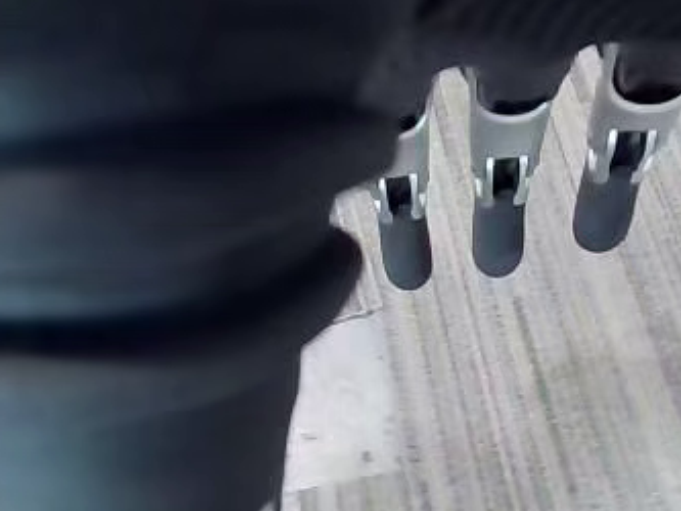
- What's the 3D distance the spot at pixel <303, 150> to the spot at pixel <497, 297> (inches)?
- 21.5 in
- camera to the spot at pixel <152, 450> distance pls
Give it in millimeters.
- 75 mm
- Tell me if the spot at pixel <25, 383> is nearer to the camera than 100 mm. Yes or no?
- yes
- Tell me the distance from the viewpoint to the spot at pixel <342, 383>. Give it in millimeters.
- 563 mm
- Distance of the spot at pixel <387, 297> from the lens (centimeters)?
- 60.4 cm
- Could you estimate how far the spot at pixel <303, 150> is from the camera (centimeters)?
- 6.3 cm
